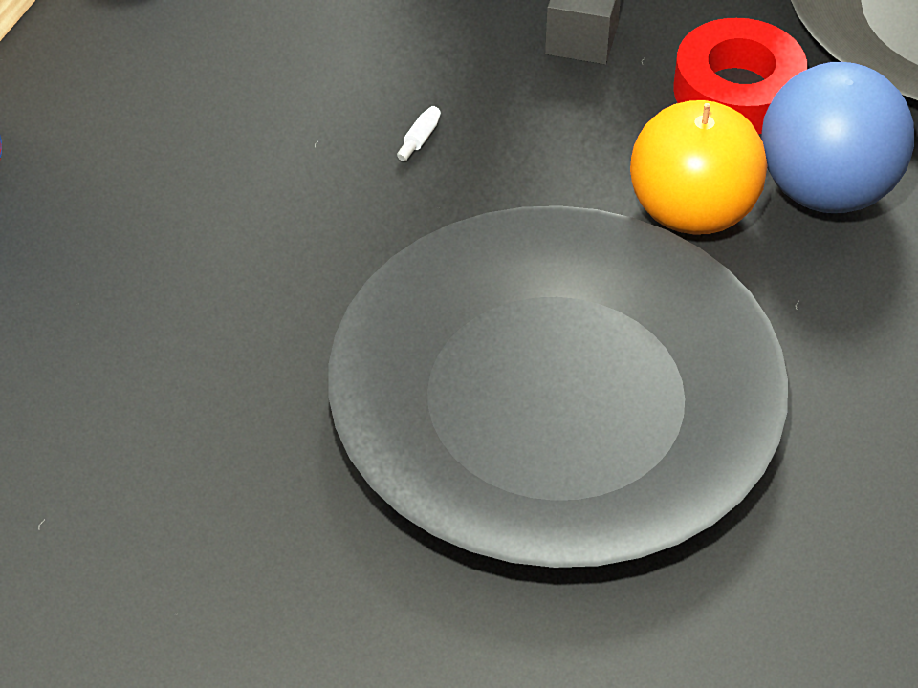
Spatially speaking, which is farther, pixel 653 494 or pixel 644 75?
pixel 644 75

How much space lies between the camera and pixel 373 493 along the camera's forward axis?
29.90 inches

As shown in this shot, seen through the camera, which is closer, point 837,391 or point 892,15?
point 837,391

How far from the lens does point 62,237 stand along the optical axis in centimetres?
84.7

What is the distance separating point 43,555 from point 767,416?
0.292m

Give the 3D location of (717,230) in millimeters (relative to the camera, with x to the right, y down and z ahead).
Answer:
(114, -50, 833)

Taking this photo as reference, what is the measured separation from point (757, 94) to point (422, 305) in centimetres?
19.7

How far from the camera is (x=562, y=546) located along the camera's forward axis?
72.5 cm

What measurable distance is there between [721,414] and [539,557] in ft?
0.350

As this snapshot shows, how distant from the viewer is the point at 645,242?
2.703 ft

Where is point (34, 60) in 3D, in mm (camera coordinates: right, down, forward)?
(-206, -138, 921)

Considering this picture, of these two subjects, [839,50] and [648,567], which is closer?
[648,567]

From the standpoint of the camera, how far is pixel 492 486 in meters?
0.756

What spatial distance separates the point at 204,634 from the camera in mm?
718

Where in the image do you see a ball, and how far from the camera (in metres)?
[838,138], 0.808 metres

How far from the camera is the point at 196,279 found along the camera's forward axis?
2.729 feet

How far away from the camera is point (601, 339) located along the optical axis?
2.641 feet

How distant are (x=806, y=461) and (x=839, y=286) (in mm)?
98
